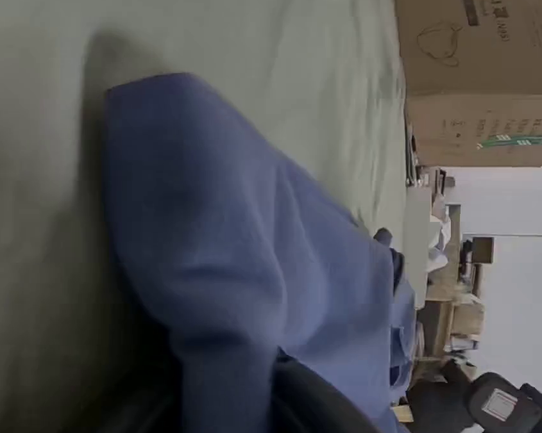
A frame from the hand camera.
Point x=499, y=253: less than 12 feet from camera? yes
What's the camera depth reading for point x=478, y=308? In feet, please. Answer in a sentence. In camera coordinates, point x=478, y=308 has a depth of 8.1 feet.
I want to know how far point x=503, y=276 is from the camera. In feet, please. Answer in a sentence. Seen from the camera, point x=503, y=276 lies at a depth of 8.6 feet.
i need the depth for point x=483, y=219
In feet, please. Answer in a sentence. In camera coordinates, point x=483, y=219 has a depth of 9.1 feet.
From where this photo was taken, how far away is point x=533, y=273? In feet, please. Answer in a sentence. Point x=533, y=273 appears at a camera distance of 8.3 feet.
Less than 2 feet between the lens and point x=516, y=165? no
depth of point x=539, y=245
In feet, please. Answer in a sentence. Along the camera's viewing axis, point x=539, y=245 is 8.3 feet out.
